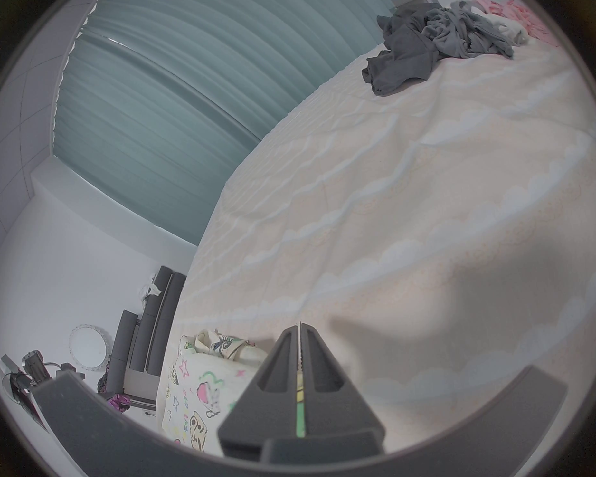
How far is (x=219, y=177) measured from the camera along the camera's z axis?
146.2 cm

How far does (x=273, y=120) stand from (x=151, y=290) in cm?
208.8

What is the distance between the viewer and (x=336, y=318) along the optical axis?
0.349ft

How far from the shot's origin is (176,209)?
1642 mm

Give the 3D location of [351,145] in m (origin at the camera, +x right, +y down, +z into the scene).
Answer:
(0.072, -0.125, 0.201)

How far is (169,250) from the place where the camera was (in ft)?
5.84

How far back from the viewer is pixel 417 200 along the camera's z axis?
0.322 ft

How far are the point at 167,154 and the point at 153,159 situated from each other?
0.18 metres

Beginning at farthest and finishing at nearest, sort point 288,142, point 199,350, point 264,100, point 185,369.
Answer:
point 264,100, point 288,142, point 199,350, point 185,369

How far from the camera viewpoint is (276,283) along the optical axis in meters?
0.17

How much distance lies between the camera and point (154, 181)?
1.34m

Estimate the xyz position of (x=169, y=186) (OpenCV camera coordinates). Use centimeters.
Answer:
(-133.3, -55.1, 142.1)

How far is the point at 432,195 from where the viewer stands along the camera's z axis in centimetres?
9.1

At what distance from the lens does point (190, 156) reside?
4.118 feet

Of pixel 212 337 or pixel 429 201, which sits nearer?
pixel 429 201

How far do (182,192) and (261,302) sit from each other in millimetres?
1873

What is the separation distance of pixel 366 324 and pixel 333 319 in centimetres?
2.4

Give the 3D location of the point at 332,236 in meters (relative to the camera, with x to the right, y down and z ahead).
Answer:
(0.030, -0.002, 0.146)

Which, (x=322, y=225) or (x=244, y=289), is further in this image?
(x=244, y=289)

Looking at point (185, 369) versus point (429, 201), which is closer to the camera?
point (429, 201)

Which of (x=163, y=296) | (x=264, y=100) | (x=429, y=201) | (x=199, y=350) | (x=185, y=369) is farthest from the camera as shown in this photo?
(x=163, y=296)

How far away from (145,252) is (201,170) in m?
1.21
